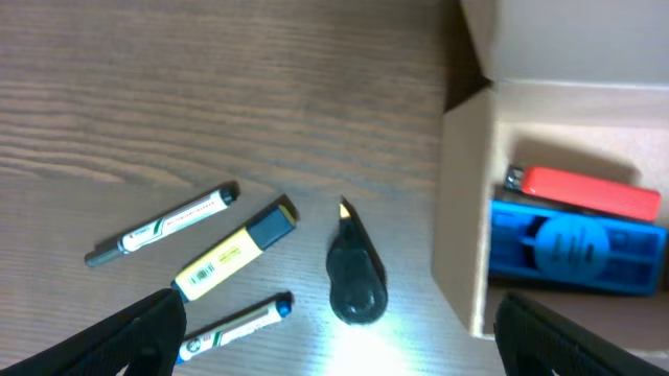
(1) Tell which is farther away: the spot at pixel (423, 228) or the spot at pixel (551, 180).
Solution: The spot at pixel (423, 228)
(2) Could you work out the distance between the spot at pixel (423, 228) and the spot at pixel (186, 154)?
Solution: 20.7 cm
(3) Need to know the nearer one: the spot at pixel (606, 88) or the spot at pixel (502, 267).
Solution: The spot at pixel (606, 88)
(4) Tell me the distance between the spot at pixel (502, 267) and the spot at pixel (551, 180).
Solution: 7.4 cm
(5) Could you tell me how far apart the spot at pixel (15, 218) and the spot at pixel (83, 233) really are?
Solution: 6.3 cm
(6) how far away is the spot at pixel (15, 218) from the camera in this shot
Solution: 29.7 cm
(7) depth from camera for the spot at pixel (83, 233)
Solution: 29.4 cm
